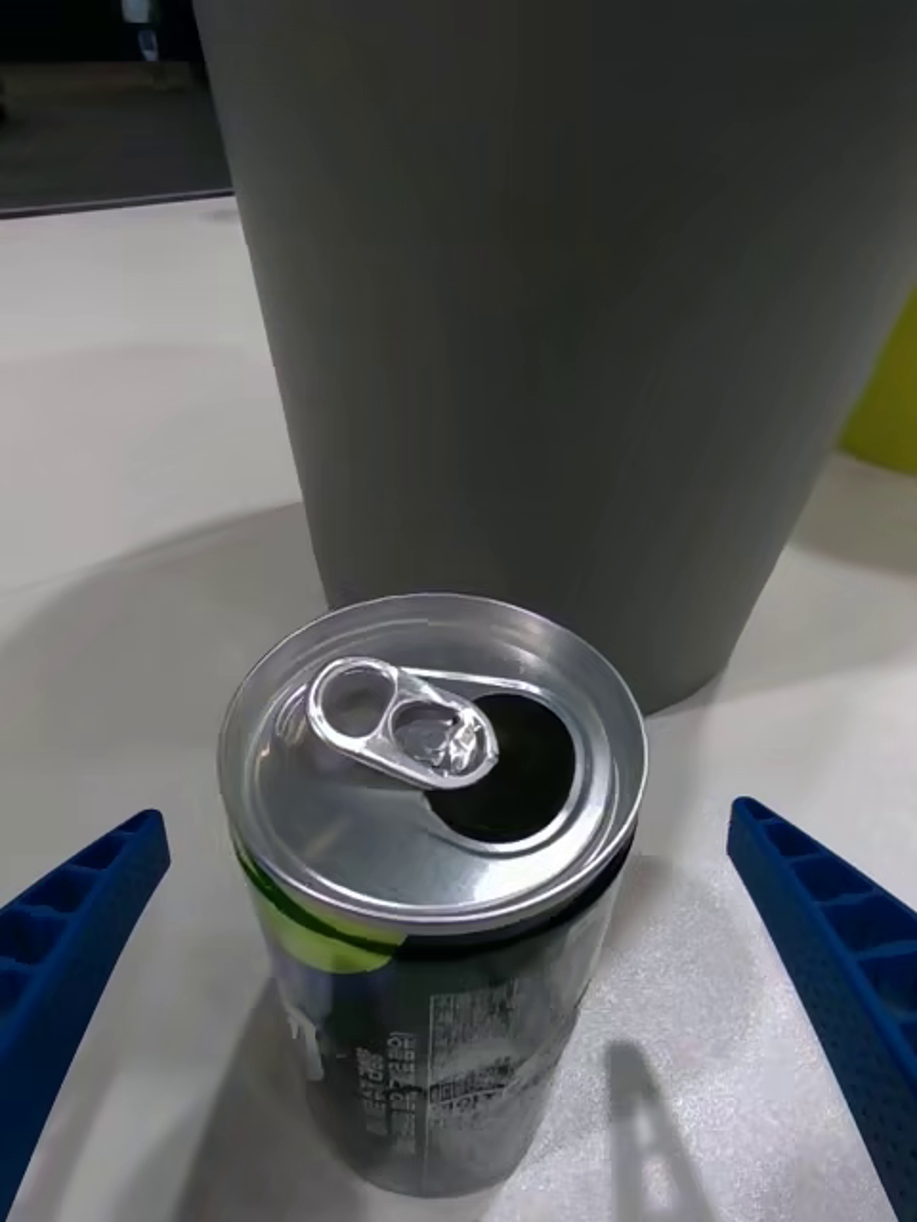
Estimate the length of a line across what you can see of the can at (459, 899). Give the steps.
Real size ≈ 4.8 cm
Opposite edges: (231, 833), (600, 941)
Apparent size = sqrt((600 - 231)^2 + (941 - 833)^2) = 384 px
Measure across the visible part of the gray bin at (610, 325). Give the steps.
Real size ≈ 14.3 cm
Opposite edges: (274, 355), (874, 355)
Apparent size = 874 - 274 = 600 px
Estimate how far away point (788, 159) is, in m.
0.121
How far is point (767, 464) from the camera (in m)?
0.172
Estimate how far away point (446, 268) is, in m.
0.138
